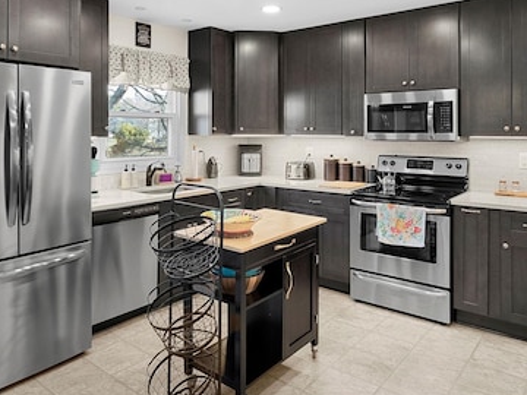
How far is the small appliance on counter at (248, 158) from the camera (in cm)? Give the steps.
Edges: (250, 144), (250, 176)
Real size ≈ 36.1 cm
Apparent size = 176 - 144 = 32 px
Focal length ≈ 450 px
Depth = focal length · real size / apparent size = 450 · 36.1 / 32 = 507.7 cm
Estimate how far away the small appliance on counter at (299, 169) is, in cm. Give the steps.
Edges: (285, 170), (314, 170)
Real size ≈ 31.6 cm
Apparent size = 314 - 285 = 29 px
Depth = focal length · real size / apparent size = 450 · 31.6 / 29 = 490.3 cm
